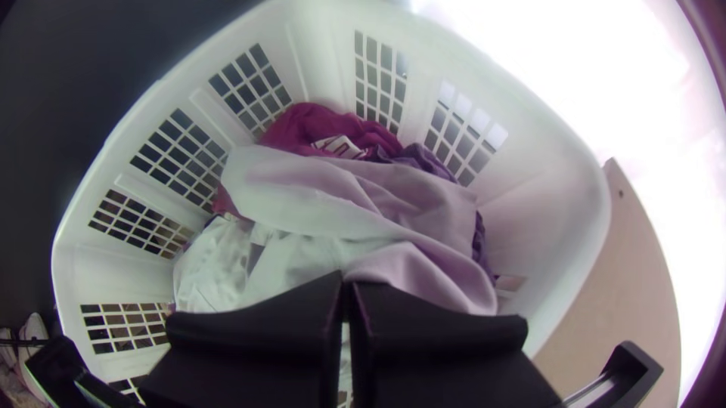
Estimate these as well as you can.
Ranking the point at (556, 270) and the magenta cloth at (307, 126) by distance from the camera, which comes out farther? Answer in a sentence. Answer: In this photo, of the point at (556, 270) and the magenta cloth at (307, 126), the more distant one is the magenta cloth at (307, 126).
please estimate depth for the point at (206, 45)
Measure in m. A rough figure will do. Tell me briefly. Answer: The camera depth at the point at (206, 45) is 0.22m.
Tell me the distance from the camera to the point at (319, 149). Measure in m. A rough figure will do. Tell me briefly. Answer: Measured from the camera, the point at (319, 149) is 0.32m away.
